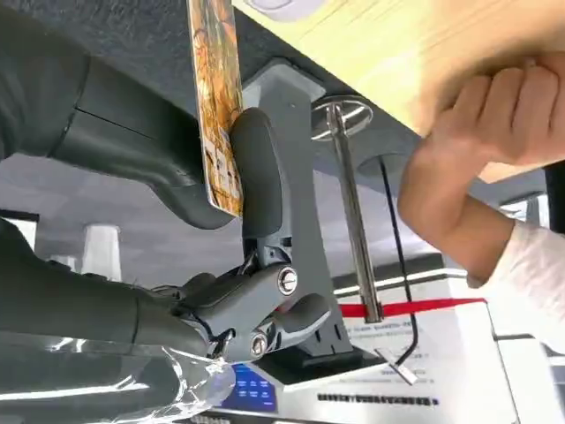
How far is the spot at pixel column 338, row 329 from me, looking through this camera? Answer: It's about 120.6 cm away.
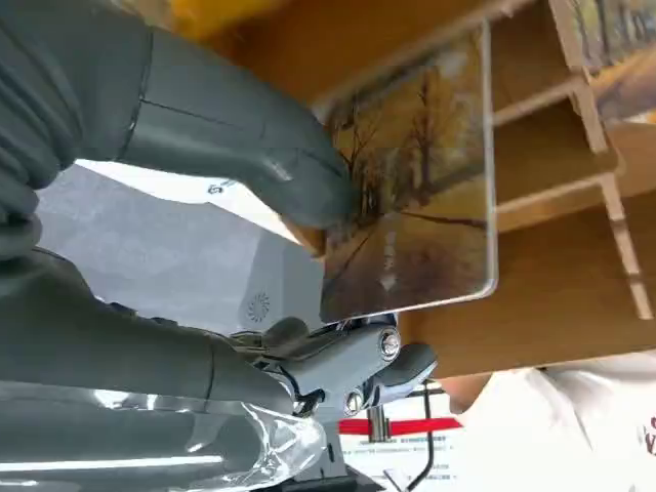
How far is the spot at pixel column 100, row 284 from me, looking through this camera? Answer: It's about 257.0 cm away.
